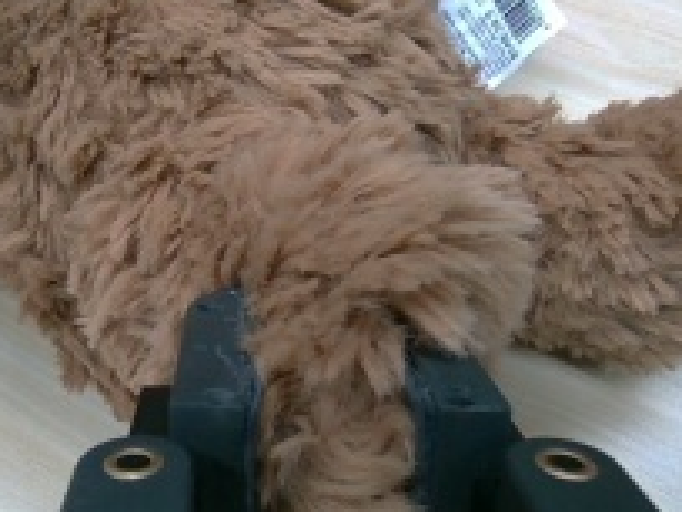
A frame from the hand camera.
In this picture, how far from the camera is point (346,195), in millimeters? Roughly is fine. Point (346,195) sits 98 mm from the camera.
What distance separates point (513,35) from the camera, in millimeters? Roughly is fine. The image puts point (513,35) at a depth of 264 mm.
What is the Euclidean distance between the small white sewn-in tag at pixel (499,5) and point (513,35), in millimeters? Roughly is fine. Straight-line distance, the small white sewn-in tag at pixel (499,5) to point (513,35): 11 mm.
